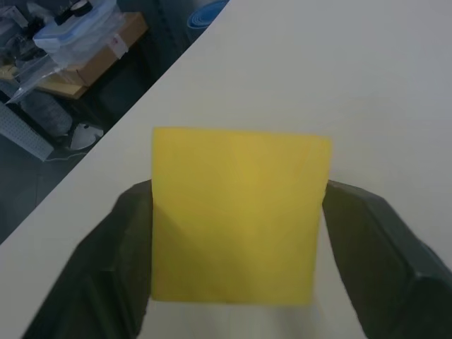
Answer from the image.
Input: Looking at this photo, what's the depth of the yellow square block at pixel (237, 195)? Give it in mm. Reply in plain English.
Output: The yellow square block at pixel (237, 195) sits 85 millimetres from the camera.
Input: Can the hand, opened 29 millimetres, get around the yellow square block at pixel (237, 195)? Answer yes or no.
Output: no
